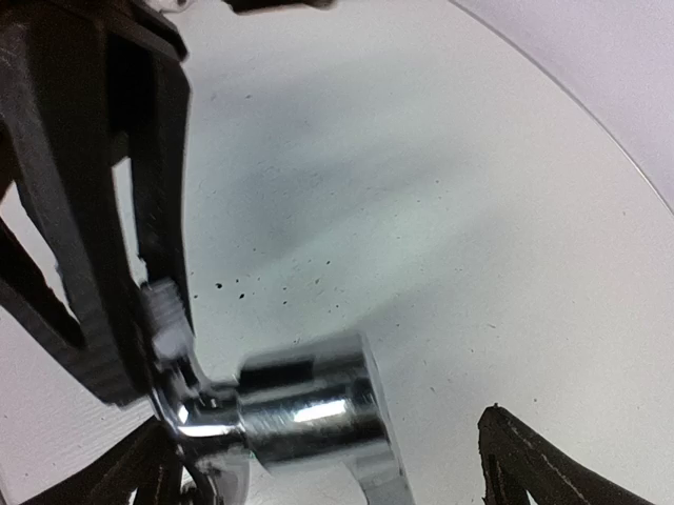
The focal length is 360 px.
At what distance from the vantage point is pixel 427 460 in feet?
0.632

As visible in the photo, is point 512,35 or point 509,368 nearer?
point 509,368

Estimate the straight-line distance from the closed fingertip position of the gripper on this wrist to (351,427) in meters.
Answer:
0.028

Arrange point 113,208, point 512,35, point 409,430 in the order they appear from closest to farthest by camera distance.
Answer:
point 113,208 → point 409,430 → point 512,35

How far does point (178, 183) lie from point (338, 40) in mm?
350

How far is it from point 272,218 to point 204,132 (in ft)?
0.347

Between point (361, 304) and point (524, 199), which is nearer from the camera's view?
point (361, 304)

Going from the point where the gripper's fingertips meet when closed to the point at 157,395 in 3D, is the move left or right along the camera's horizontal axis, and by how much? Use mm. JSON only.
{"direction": "left", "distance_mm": 42}

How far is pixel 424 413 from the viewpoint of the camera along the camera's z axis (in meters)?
0.205

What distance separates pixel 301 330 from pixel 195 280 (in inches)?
3.07

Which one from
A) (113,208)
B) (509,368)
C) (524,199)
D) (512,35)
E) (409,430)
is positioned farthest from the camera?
(512,35)

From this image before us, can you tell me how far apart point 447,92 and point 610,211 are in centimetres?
21.1

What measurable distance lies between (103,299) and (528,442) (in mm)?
100

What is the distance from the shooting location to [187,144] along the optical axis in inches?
10.91

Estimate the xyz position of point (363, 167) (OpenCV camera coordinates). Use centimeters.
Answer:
(2.7, -6.7, 28.0)

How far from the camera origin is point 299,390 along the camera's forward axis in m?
0.074

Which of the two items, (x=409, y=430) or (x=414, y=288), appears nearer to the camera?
(x=409, y=430)

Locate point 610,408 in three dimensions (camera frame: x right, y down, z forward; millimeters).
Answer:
(223, 124, 210)

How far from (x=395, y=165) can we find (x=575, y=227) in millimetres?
178

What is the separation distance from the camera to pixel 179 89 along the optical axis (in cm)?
8.3

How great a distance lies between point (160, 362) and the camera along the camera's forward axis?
2.93 inches

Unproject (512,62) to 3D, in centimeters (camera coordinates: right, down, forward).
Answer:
(23.5, -24.5, 38.3)

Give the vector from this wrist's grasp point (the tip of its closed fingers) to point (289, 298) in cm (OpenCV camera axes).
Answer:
(-2.8, -2.2, 13.6)

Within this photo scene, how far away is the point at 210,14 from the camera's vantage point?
0.372 m

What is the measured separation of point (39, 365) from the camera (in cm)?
18.9

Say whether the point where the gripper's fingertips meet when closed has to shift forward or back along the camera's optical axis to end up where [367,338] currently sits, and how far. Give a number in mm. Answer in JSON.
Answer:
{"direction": "forward", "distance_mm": 129}

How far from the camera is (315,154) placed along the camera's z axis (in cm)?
28.1
